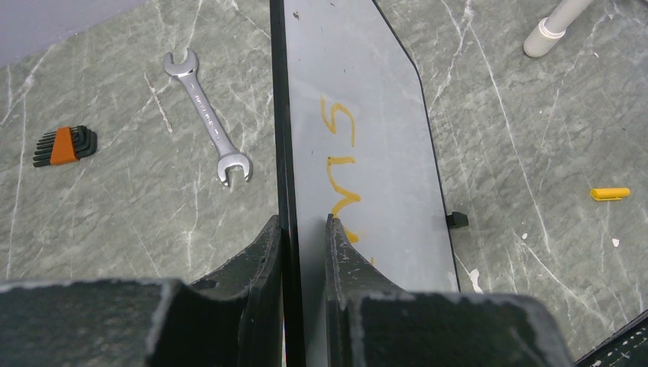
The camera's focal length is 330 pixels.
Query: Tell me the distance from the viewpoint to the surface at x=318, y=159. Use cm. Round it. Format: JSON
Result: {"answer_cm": 15}
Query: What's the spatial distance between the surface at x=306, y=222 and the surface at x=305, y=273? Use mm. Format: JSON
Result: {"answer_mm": 21}
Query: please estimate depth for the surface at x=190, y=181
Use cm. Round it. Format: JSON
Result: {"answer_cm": 42}
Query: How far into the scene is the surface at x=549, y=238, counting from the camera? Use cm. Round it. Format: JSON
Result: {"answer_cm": 39}
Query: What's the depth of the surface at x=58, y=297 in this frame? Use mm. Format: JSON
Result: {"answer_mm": 34}
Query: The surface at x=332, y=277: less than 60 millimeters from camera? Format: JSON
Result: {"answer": false}
